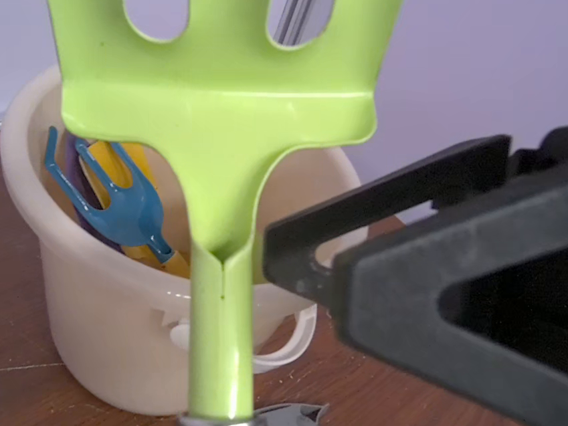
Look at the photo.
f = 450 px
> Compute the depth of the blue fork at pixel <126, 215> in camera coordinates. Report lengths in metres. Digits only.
0.314
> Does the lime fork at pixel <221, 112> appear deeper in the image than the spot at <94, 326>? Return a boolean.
False
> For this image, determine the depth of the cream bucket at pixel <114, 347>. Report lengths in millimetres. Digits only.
254
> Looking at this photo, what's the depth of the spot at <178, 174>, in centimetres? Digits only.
9.7
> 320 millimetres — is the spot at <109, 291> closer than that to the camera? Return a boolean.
True
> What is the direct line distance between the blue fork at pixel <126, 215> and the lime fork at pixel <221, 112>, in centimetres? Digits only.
23.4
